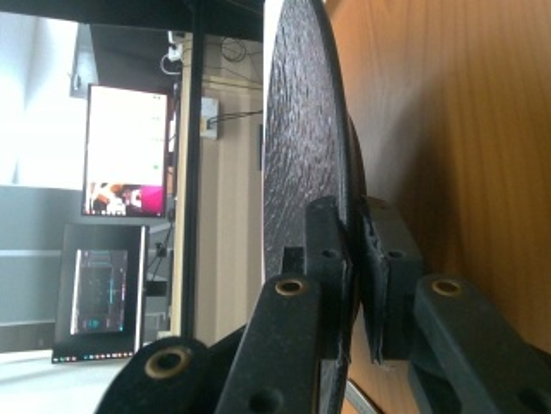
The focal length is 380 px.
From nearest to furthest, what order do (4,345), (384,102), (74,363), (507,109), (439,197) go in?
(507,109) → (439,197) → (384,102) → (74,363) → (4,345)

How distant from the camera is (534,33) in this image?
11.8 cm

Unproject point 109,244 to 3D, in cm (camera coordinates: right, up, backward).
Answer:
(-76.6, -17.2, -181.1)

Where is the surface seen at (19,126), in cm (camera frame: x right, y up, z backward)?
(-210.0, 66.2, -327.9)

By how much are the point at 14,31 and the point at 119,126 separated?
2.406m

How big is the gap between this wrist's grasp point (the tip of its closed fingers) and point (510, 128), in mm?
75

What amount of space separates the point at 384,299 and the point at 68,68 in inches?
159.98

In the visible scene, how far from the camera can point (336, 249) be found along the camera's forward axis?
0.083 meters

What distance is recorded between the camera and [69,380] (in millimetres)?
1634

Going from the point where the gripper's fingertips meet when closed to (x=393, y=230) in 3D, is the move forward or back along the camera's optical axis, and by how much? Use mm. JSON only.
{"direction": "back", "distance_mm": 24}

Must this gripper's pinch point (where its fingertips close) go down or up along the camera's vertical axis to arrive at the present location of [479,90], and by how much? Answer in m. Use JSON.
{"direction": "up", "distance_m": 0.054}

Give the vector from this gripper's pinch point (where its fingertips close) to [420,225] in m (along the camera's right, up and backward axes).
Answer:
(0.051, -0.002, -0.065)

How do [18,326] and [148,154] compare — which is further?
[18,326]

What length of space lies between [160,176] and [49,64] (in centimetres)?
238.0

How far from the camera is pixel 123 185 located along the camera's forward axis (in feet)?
5.965

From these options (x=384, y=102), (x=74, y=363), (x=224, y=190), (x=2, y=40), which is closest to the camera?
(x=384, y=102)

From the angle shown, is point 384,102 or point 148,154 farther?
point 148,154

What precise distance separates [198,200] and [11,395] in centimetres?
113.3

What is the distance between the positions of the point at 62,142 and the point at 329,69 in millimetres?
3750

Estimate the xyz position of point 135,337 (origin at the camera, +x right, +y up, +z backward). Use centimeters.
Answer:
(-63.6, -59.5, -177.0)

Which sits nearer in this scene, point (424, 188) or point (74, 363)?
point (424, 188)

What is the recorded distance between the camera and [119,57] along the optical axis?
1889mm

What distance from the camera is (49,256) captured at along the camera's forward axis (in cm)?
204.8

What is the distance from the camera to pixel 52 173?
327.5 centimetres

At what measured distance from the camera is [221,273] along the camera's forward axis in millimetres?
1532

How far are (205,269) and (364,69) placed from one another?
1.359m

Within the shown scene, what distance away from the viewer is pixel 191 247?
3.959 ft
